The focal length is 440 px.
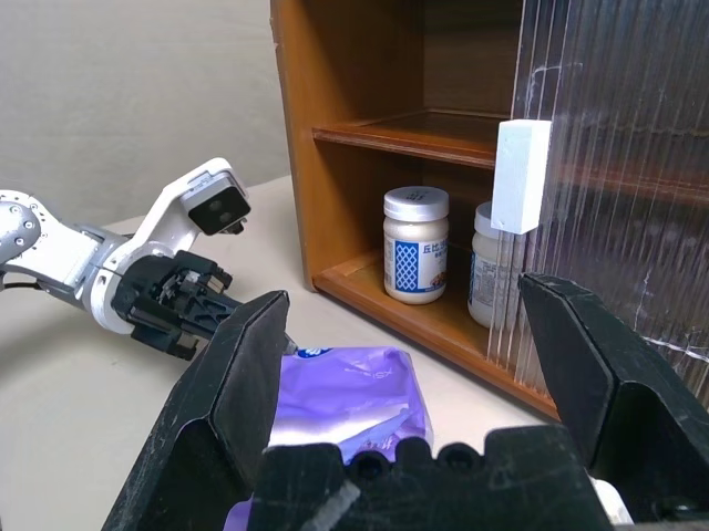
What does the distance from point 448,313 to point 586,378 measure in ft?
0.976

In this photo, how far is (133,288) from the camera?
271 mm

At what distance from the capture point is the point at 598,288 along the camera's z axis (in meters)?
0.238

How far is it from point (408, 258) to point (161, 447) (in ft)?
1.028

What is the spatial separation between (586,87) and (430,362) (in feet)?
0.706

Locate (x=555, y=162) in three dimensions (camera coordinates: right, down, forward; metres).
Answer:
(0.108, -0.056, 0.233)

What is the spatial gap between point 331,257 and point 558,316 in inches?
14.43

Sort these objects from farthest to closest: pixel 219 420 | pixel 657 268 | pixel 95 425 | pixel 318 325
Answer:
pixel 318 325
pixel 95 425
pixel 657 268
pixel 219 420

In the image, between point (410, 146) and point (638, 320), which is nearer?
point (638, 320)

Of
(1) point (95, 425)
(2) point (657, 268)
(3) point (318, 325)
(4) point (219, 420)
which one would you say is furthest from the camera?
(3) point (318, 325)

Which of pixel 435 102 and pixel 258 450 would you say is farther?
pixel 435 102

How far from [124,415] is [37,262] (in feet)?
0.388

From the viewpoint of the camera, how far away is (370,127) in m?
0.377

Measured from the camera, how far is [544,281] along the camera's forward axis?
0.098m

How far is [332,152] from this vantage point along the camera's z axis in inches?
16.17

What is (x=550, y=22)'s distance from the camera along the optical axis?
211 mm

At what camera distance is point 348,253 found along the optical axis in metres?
0.461

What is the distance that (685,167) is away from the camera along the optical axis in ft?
0.640

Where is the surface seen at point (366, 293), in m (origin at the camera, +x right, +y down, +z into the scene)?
(0.011, 0.025, 0.399)

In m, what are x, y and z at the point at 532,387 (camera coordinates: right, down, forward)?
(0.118, 0.080, 0.287)

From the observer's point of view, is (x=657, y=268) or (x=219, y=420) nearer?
(x=219, y=420)

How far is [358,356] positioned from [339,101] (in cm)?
24.9

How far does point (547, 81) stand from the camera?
0.223 metres
